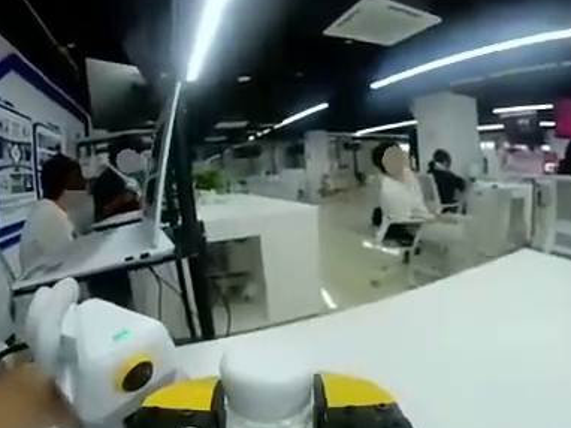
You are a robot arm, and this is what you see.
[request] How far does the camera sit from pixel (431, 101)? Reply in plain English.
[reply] Pixel (431, 101) sits about 14.4 ft away.
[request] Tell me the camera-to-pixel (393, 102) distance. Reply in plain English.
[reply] 15.3 ft.
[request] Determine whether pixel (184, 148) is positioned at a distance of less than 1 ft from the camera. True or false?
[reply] false
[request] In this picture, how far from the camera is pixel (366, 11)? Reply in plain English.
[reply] The camera is 8.1 ft from pixel (366, 11).
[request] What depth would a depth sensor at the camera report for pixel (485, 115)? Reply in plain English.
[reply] I'd estimate 13.4 ft.
